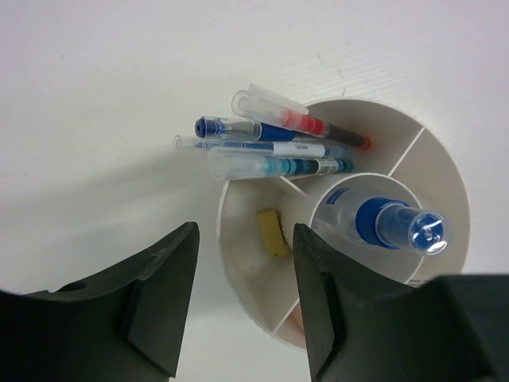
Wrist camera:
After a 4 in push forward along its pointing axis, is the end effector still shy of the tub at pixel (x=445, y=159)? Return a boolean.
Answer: false
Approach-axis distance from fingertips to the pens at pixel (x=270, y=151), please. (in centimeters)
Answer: 3.0 cm
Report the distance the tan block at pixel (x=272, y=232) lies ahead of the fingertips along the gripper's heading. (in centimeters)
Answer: 3.1 cm
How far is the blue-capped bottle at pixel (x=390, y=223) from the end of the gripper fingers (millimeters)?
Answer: 65 mm
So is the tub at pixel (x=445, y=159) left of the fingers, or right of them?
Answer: right
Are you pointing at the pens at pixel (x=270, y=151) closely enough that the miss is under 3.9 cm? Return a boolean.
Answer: true
